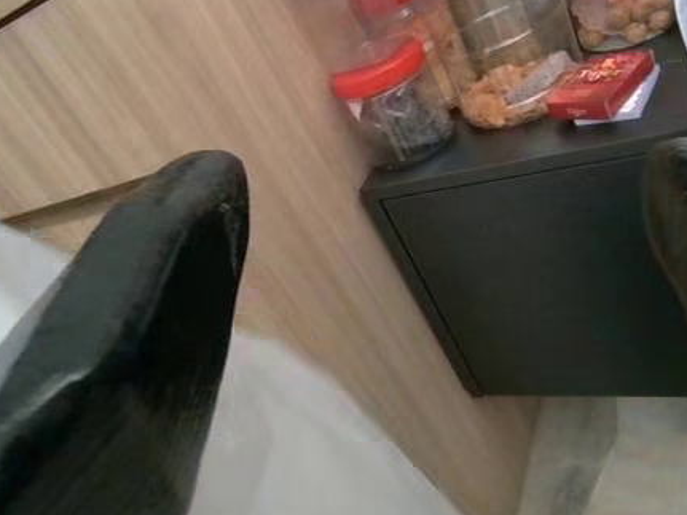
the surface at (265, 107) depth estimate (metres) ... 0.559
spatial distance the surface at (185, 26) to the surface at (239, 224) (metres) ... 0.456
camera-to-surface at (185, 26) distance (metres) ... 0.498
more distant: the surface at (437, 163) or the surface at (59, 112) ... surface at (437, 163)
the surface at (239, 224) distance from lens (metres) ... 0.092
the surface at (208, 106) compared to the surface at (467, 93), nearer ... surface at (208, 106)
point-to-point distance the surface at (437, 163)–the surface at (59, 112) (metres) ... 0.351
